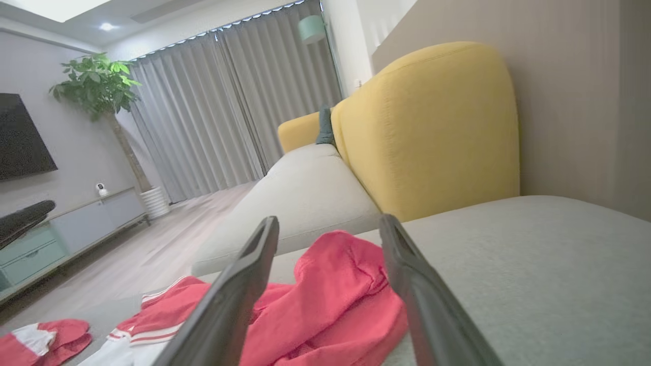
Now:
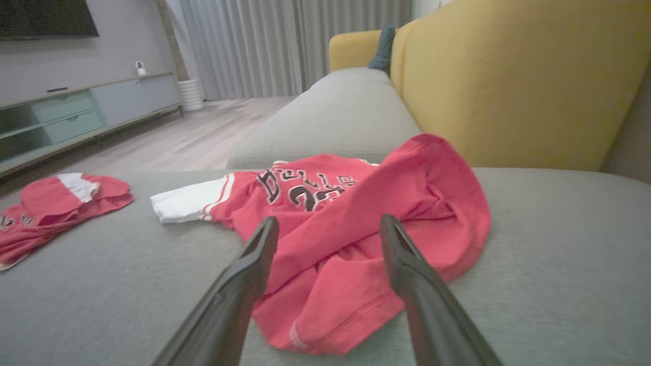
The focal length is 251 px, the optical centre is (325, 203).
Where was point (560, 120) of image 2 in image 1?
[468, 163]
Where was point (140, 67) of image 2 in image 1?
[101, 188]
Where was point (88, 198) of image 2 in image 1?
[45, 350]
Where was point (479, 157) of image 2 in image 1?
[416, 209]
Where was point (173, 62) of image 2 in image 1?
[134, 176]
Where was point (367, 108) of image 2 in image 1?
[317, 184]
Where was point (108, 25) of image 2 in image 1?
[66, 159]
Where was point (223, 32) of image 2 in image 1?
[180, 141]
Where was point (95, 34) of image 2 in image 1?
[54, 168]
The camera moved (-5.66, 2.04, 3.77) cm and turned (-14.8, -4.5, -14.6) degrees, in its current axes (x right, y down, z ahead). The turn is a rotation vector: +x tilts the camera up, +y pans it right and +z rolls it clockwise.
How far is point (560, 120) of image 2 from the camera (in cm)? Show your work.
Same point in image 1: (468, 163)
Lens distortion: too large to triangulate
Estimated depth ~ 44.7 cm
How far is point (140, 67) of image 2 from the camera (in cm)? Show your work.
Same point in image 1: (101, 188)
Lens distortion: small
Without the rotation = (101, 188) rotated by (14.8, 4.5, 14.6) degrees = (138, 68)
Parallax in x = 138 - 140 = -2 px, too small to triangulate
Estimated depth ~ 263.1 cm
